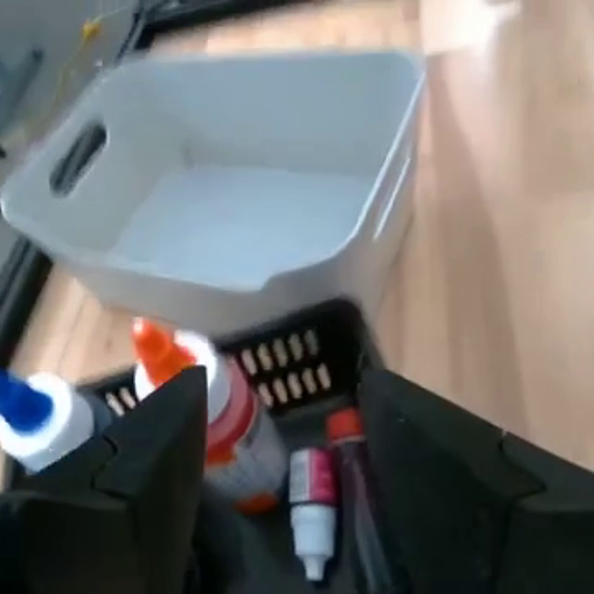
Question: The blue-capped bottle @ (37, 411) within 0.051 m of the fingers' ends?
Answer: no

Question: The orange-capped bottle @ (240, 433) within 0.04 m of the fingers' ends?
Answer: no

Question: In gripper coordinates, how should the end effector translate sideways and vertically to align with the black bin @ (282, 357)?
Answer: right: 0.008 m, then down: 0.044 m

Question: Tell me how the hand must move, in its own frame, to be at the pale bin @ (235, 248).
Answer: left: 0.013 m, then down: 0.024 m, then forward: 0.216 m

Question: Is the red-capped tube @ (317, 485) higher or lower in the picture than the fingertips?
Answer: lower

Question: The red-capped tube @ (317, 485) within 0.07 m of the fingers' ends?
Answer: no

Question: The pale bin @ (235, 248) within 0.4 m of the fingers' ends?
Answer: yes

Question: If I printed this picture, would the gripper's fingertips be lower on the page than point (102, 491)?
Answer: no

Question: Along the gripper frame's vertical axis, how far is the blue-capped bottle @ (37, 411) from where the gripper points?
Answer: down: 0.032 m

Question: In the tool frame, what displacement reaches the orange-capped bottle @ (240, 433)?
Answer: left: 0.010 m, then down: 0.045 m, then forward: 0.053 m

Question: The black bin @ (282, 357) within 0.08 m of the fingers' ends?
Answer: no

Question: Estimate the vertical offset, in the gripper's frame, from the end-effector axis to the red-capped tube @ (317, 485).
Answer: down: 0.081 m

